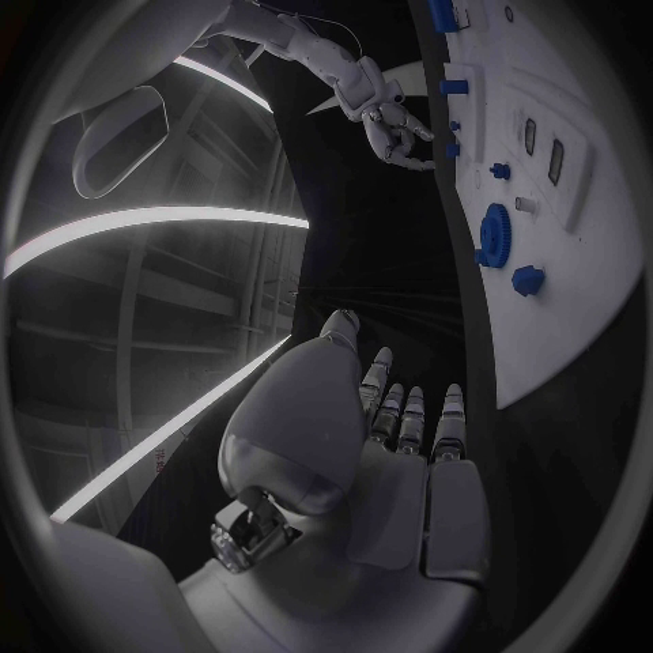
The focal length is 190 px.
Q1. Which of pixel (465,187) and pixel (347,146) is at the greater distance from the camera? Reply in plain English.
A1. Of the pair pixel (465,187) and pixel (347,146), the one farther out is pixel (347,146).

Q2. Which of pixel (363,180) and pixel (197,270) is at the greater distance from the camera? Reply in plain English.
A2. Of the pair pixel (363,180) and pixel (197,270), the one farther out is pixel (197,270).

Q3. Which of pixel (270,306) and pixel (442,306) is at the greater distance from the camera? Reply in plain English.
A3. Of the pair pixel (270,306) and pixel (442,306), the one farther out is pixel (270,306).

